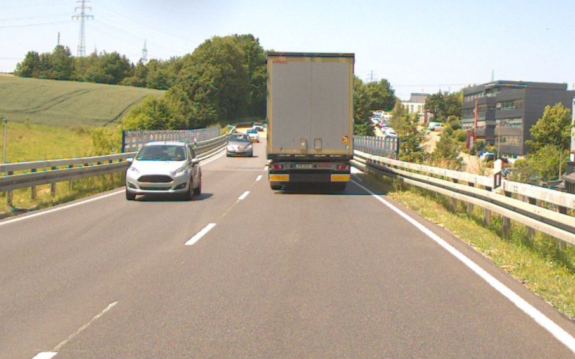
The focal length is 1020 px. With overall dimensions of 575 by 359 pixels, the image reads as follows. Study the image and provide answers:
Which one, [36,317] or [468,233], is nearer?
[36,317]

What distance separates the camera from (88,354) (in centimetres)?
752

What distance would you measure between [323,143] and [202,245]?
46.5 ft

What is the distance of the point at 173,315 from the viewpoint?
9.28m

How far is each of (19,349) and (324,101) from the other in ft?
72.1

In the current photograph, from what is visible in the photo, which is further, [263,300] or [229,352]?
[263,300]

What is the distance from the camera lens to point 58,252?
14.5 m

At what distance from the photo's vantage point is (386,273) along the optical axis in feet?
40.3

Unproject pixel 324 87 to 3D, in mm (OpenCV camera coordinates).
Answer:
(1060, -2499, 29243)

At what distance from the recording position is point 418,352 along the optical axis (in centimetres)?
754

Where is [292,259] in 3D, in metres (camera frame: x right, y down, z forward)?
(0.07, 1.01, 13.63)

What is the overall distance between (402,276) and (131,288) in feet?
10.3

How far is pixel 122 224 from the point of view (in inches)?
750

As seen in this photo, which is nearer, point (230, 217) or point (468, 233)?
point (468, 233)

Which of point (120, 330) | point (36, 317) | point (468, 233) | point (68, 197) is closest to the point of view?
point (120, 330)

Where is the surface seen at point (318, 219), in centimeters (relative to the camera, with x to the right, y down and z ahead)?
(63, 77, 2055)

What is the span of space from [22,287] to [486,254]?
6.49m

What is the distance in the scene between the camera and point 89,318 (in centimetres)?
909

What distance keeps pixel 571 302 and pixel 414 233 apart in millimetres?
7854

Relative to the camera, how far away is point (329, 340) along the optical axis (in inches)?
315

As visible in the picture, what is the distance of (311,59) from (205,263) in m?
16.7

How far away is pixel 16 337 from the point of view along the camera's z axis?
825 cm

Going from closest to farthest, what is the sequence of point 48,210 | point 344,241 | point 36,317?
point 36,317
point 344,241
point 48,210
